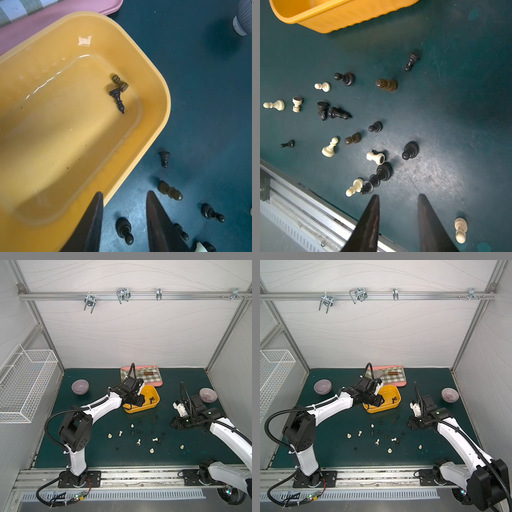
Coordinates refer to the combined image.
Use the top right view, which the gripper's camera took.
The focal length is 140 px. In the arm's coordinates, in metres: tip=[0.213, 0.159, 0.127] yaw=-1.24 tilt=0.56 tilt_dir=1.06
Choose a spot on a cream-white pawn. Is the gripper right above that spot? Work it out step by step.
Cream-white pawn: pixel (459, 229)
Spot straight below the gripper: (426, 156)
Error right in the image ≈ 0.047 m
Error up in the image ≈ -0.083 m
Image right, in the arm's axes = (cos(yaw), sin(yaw)) = (cos(-1.24), sin(-1.24)) = (0.325, -0.946)
Image up, in the arm's axes = (-sin(yaw), cos(yaw)) = (0.946, 0.325)
Move = error right * image right + error up * image up = 0.047 * (0.325, -0.946) + (-0.083) * (0.946, 0.325) = (-0.063, -0.071) m
New position = tip + move = (0.213, 0.159) + (-0.063, -0.071) = (0.150, 0.088) m
Distance to move = sqrt((-0.063)^2 + (-0.071)^2) = 0.095 m
Lined up (within 0.02 m)? 0.095 >= 0.02, so no
